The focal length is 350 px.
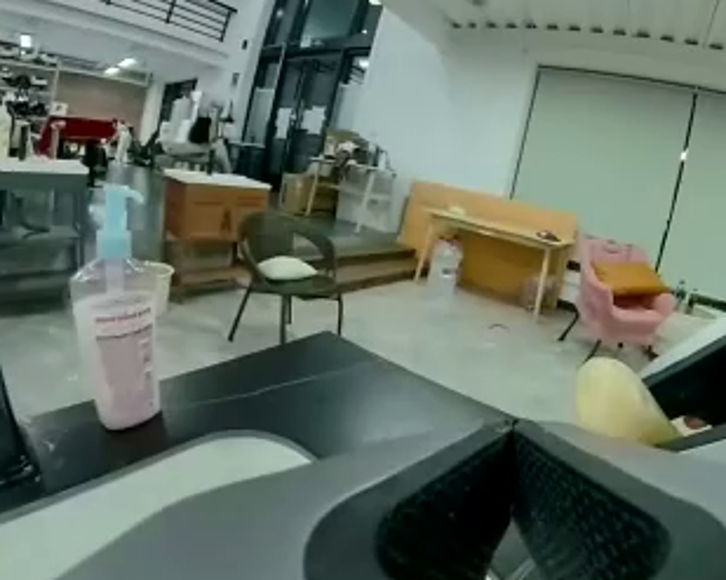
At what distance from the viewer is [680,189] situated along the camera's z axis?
230.8cm

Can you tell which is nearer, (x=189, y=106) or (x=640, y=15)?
(x=640, y=15)

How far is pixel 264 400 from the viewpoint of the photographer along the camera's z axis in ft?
1.258

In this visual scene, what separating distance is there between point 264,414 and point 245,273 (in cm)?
266.6

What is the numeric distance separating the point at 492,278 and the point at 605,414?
362.7 cm

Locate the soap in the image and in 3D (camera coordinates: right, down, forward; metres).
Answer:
(616, 398), at (0.099, 0.048, 0.118)

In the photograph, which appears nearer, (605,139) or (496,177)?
(605,139)

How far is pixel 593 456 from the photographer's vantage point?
0.070 m

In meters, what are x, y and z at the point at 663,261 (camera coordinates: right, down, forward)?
(2.796, -0.213, 2.535)

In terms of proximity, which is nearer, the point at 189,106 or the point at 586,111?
the point at 586,111

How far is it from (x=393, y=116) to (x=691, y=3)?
350.6 centimetres

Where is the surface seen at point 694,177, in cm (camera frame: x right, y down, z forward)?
(298.2, -103.6, 219.5)

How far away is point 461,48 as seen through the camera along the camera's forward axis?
3.509m

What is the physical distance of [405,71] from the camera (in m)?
4.050

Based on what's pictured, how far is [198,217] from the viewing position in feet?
7.420

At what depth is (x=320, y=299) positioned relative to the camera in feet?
9.124

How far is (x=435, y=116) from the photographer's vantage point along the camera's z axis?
3864 millimetres

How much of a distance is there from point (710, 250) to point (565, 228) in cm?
149.1
